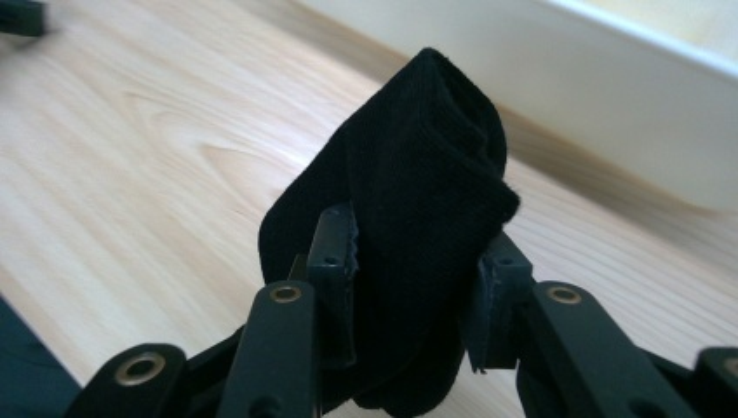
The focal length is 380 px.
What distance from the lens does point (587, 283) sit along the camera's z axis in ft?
0.55

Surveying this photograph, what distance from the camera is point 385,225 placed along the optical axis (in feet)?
0.27

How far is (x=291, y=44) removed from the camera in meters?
0.23

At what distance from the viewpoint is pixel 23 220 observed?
0.22 meters

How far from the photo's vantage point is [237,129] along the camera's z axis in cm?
21.9

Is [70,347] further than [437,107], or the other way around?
[70,347]

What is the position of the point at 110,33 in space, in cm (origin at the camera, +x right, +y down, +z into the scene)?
(-17.9, -12.1, 26.0)

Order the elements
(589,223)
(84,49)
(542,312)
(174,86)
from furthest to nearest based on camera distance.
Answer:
(84,49)
(174,86)
(589,223)
(542,312)

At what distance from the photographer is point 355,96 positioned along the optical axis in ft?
0.70

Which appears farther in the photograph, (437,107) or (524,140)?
(524,140)

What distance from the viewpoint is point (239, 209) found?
202 millimetres

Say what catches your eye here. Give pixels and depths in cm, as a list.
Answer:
- folded black cloth (418,157): 7.7 cm

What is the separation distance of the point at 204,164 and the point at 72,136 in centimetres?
9.5

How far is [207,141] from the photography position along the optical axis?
0.718ft

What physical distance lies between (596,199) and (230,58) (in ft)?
0.73

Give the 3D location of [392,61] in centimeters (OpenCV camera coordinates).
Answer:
(1.4, -8.5, 21.8)

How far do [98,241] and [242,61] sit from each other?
0.13 m

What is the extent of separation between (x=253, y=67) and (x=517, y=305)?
21.6cm
